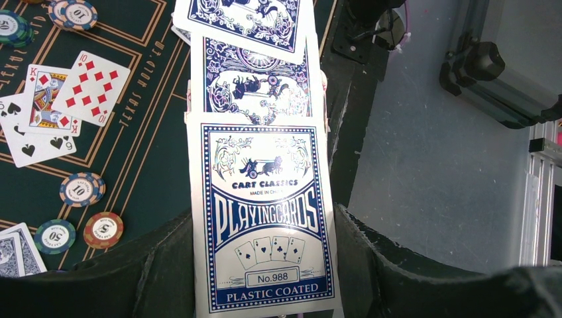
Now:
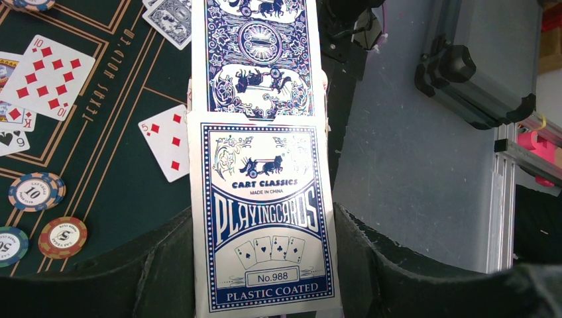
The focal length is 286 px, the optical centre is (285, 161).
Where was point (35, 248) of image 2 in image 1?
[81, 238]
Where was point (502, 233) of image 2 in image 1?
[537, 238]
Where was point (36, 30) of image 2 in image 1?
[81, 46]
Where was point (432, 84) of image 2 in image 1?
[457, 83]
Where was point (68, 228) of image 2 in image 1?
[107, 222]
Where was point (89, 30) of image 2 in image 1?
[125, 44]
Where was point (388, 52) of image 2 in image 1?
[411, 51]
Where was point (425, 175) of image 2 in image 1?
[450, 176]
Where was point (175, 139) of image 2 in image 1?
hidden
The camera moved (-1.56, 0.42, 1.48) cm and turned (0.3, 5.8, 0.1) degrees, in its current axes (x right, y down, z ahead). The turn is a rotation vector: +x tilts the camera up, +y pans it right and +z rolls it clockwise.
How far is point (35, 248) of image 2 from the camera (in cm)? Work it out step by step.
In image 1: (81, 238)
Lens distortion: small
Corrected for the turn = (81, 238) rotated by (-0.3, -5.8, -0.1) degrees = (34, 247)
Parallax in x = 34 - 35 = -1 px, too small to triangulate
Depth by eye: about 30.1 cm
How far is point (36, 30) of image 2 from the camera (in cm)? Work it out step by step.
In image 1: (81, 46)
Lens distortion: small
Corrected for the turn = (81, 46) rotated by (-0.3, -5.8, -0.1) degrees = (34, 39)
Parallax in y = 39 - 30 = 9 px, too small to triangulate
Depth by eye: about 33.1 cm
